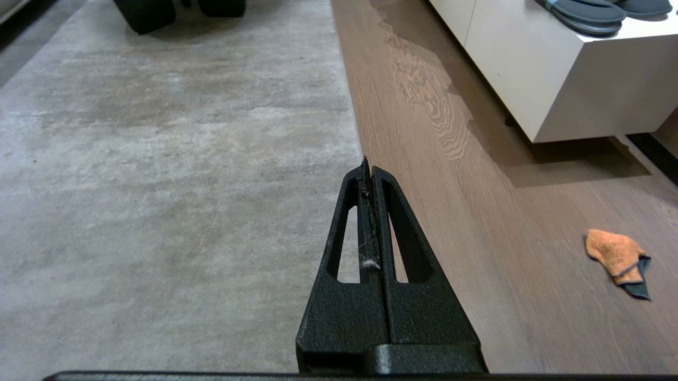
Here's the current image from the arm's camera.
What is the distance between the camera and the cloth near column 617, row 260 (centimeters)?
79.5

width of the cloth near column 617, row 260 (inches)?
3.8

